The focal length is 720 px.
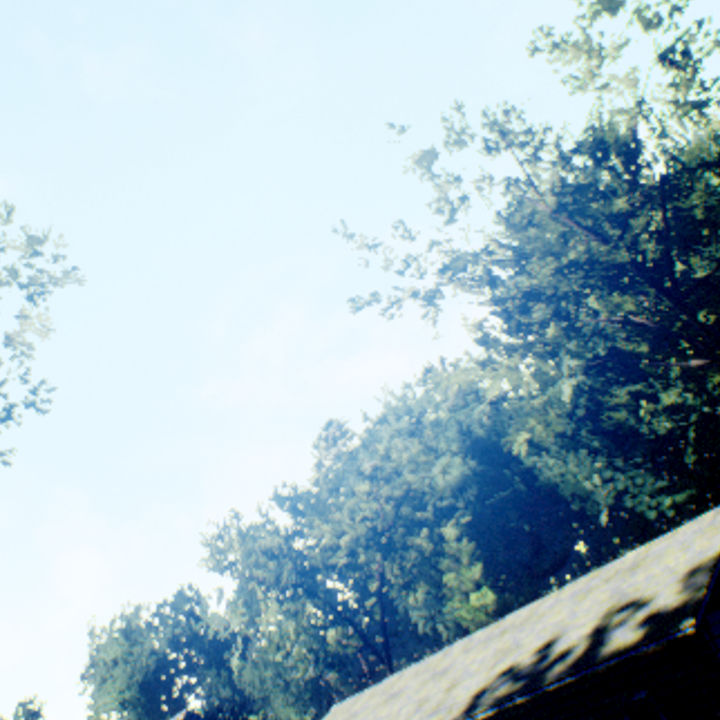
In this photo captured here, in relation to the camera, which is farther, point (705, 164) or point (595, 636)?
point (705, 164)

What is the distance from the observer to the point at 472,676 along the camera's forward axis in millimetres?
25120

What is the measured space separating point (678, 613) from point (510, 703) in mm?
5320

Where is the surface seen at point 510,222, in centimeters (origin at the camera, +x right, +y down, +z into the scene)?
(598, -581, 3078)

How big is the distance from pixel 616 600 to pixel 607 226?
16367 millimetres

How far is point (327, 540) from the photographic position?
46019mm

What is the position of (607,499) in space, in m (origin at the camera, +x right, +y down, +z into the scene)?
(20.31, 11.53, 67.50)

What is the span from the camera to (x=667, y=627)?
18490 millimetres

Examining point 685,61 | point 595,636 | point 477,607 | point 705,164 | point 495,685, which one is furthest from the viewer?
point 477,607

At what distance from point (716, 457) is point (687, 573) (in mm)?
45564

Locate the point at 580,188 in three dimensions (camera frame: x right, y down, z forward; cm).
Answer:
(807, -661, 2858)

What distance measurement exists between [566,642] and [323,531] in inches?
1094

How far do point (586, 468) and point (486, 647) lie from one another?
1833 inches

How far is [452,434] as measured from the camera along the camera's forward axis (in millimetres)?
77412

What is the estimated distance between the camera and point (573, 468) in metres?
71.8

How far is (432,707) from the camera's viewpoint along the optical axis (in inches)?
986

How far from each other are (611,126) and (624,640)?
54.6 feet

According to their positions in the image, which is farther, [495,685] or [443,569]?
[443,569]

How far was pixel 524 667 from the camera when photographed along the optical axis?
22580 mm

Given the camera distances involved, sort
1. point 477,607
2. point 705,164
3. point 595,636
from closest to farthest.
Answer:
1. point 595,636
2. point 705,164
3. point 477,607

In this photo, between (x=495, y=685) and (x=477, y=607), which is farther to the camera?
(x=477, y=607)

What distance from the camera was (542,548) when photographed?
276 ft

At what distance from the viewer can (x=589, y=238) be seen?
31530 millimetres
